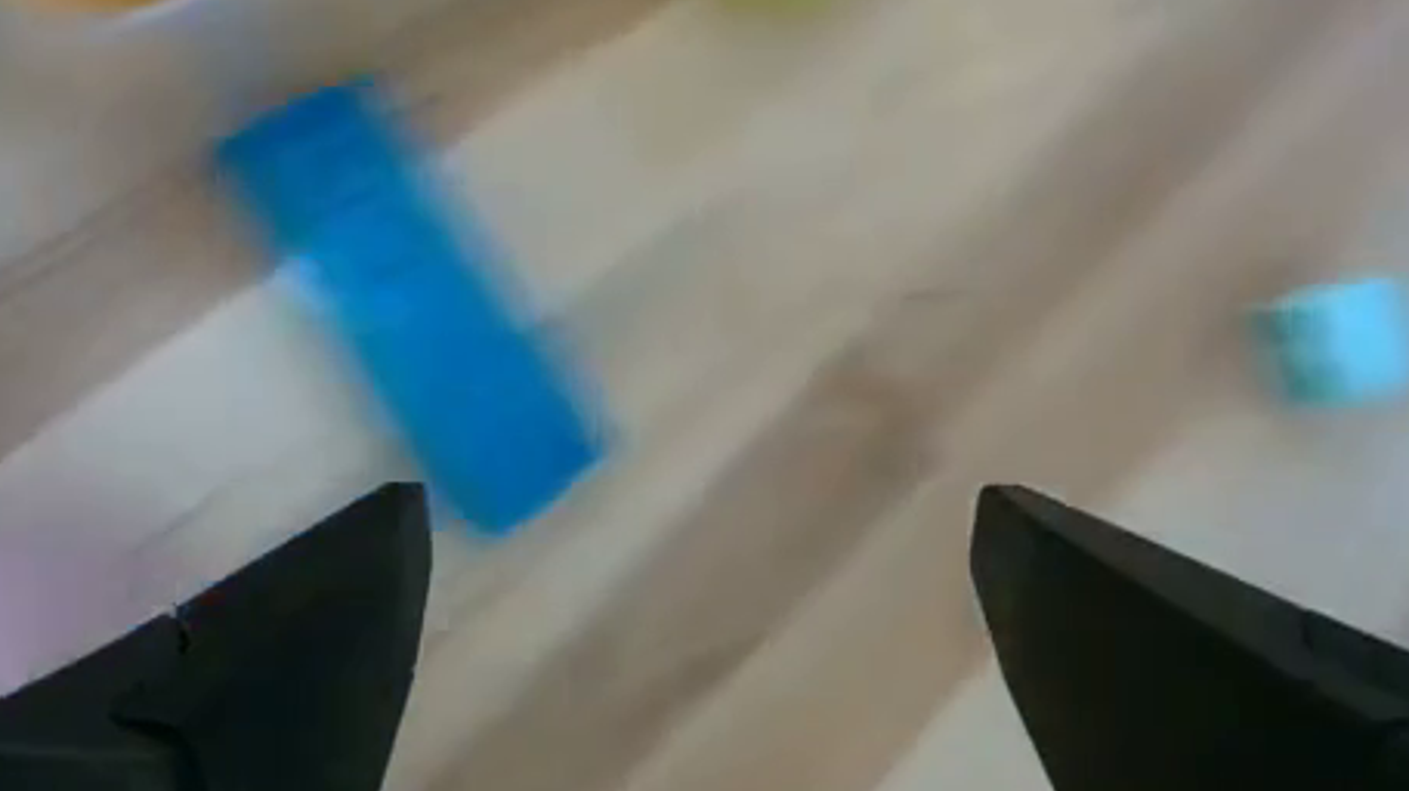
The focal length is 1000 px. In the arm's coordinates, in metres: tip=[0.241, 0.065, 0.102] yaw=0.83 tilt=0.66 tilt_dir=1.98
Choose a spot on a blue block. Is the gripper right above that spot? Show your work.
Blue block: pixel (1345, 332)
Going straight down, the gripper lands at: (518, 570)
Gap right in the picture ≈ 0.229 m
Gap up in the picture ≈ 0.065 m
Picture right, in the arm's axes = (cos(yaw), sin(yaw)) = (cos(0.83), sin(0.83)) = (0.675, 0.738)
Picture up, in the arm's axes = (-sin(yaw), cos(yaw)) = (-0.738, 0.675)
Move = gap right × picture right + gap up × picture up = 0.229 × (0.675, 0.738) + 0.065 × (-0.738, 0.675) = (0.107, 0.213) m
Target = tip + move = (0.241, 0.065) + (0.107, 0.213) = (0.348, 0.278) m
Distance to move = √(0.107² + 0.213²) = 0.238 m
Lined up (within 0.02 m)? 0.238 ≥ 0.02, so no
